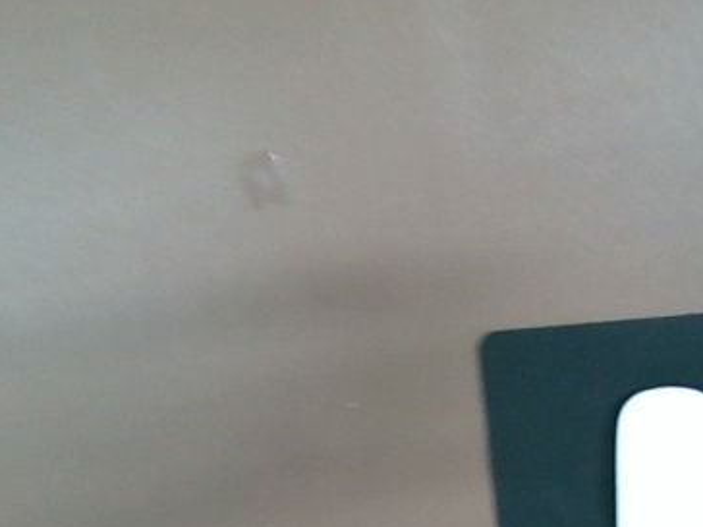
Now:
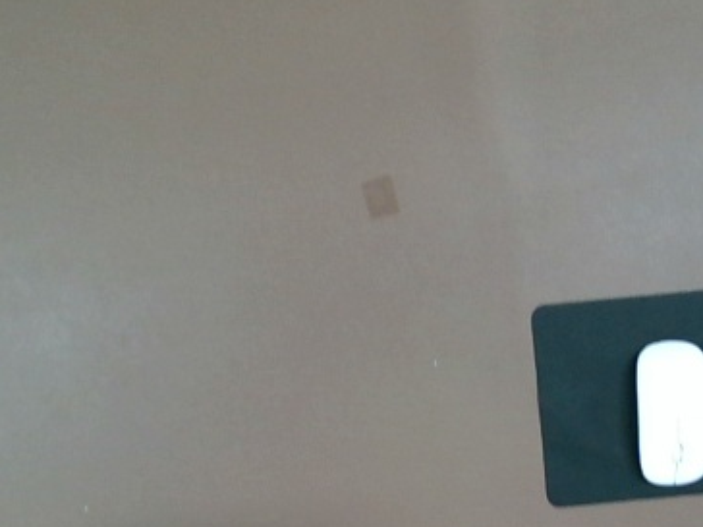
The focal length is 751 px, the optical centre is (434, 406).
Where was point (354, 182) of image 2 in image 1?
[227, 158]
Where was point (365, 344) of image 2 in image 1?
[260, 379]
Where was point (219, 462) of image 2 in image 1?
[98, 513]
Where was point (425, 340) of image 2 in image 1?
[337, 375]
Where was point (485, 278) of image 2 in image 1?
[414, 294]
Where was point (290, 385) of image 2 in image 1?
[171, 427]
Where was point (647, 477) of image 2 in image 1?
out of view
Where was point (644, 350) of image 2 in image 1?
[632, 398]
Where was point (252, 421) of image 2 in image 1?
[130, 469]
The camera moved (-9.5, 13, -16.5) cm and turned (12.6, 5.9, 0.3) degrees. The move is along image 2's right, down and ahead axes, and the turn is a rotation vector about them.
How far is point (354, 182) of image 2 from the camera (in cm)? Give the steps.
Same point in image 1: (227, 158)
Lens distortion: small
With the camera's turn undone = (227, 158) rotated by (-12.6, -5.9, -0.3) degrees = (152, 328)
Shift in x = 152 - 354 = -202 px
Pixels from centre = 152 - 434 = -282 px
Depth = (focal length * move right - pixels from centre * move ahead) / shift = (751 * (-9.5) - (-282) * (-16.5)) / (-202) = (-7134.5 - 4653) / (-202) = -11787.5 / (-202) = 58.4 cm
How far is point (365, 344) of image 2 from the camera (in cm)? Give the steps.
Same point in image 1: (260, 379)
Lens distortion: small
With the camera's turn undone = (260, 379) rotated by (-12.6, -5.9, -0.3) degrees = (172, 549)
Shift in y = 549 - 344 = 205 px
Pixels from centre = 549 - 406 = 143 px
Depth = (focal length * move down - pixels from centre * move ahead) / shift = (751 * 13 - 143 * (-16.5)) / 205 = (9763 - (-2359.5)) / 205 = 12122.5 / 205 = 59.1 cm
